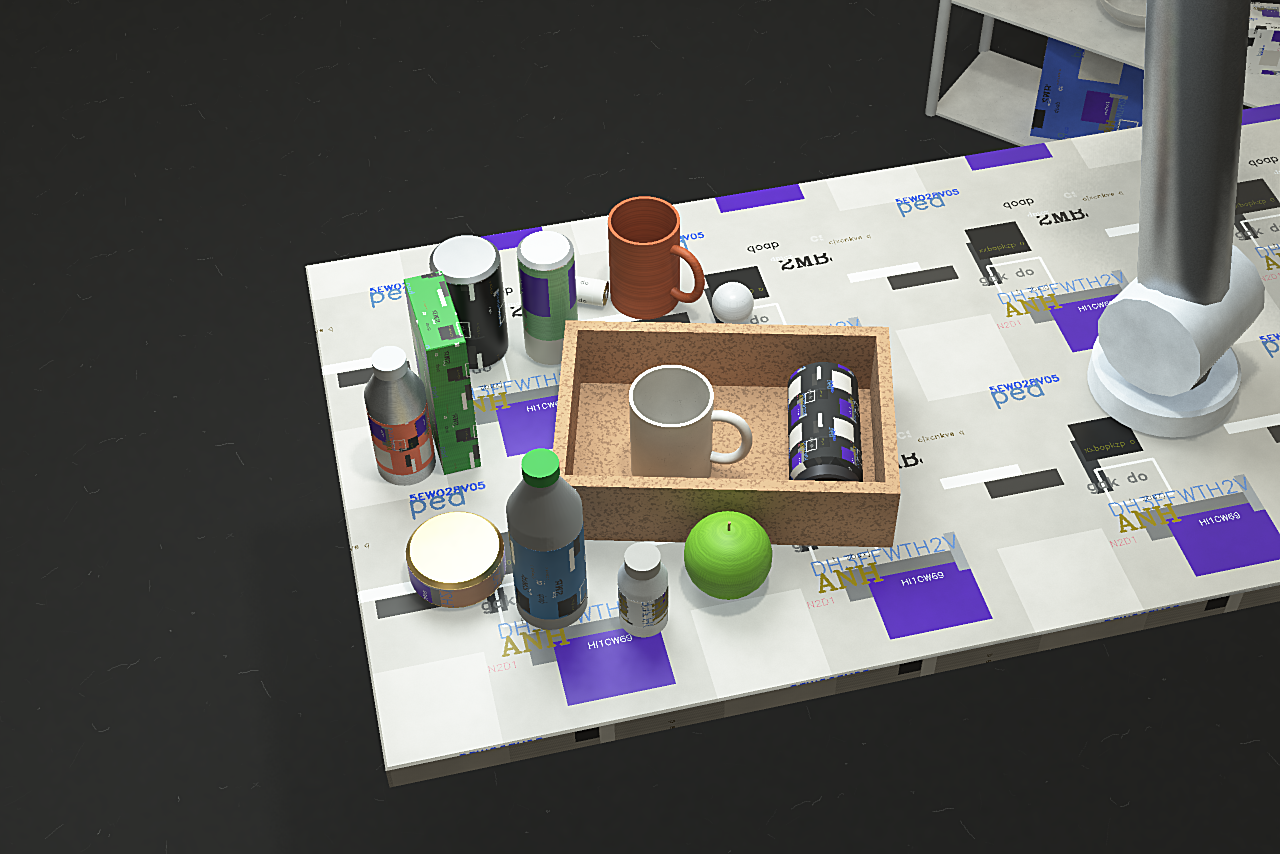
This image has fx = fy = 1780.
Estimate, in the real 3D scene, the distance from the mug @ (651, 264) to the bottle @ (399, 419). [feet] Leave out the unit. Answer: 1.0
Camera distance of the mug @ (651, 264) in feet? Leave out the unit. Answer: 5.6
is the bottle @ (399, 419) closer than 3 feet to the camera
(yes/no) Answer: No
